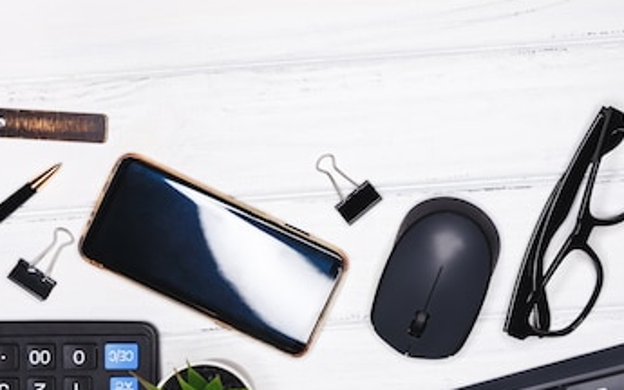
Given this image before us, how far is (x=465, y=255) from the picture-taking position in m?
0.91

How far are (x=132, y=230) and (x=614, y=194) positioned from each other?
0.43m

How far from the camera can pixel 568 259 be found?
945 mm

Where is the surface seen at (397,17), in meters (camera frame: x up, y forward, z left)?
(0.16, 0.94, -0.07)

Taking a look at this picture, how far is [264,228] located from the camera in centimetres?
94

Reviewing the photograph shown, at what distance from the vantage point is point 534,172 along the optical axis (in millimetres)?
943

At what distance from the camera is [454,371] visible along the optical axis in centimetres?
95

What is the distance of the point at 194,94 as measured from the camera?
3.13 feet

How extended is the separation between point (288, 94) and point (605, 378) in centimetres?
37

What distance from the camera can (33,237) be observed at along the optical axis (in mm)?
977

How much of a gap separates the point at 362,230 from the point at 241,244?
107 millimetres

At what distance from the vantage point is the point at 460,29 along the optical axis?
0.93 m

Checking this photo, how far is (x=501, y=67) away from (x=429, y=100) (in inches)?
2.8

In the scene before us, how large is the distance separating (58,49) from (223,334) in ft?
0.95

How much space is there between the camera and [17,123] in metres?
0.96

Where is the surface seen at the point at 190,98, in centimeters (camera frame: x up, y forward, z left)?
(9, 96, 11)

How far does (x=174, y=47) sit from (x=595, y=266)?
1.37 feet

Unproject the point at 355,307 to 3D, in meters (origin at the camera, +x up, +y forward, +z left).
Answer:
(-0.10, 0.96, -0.04)
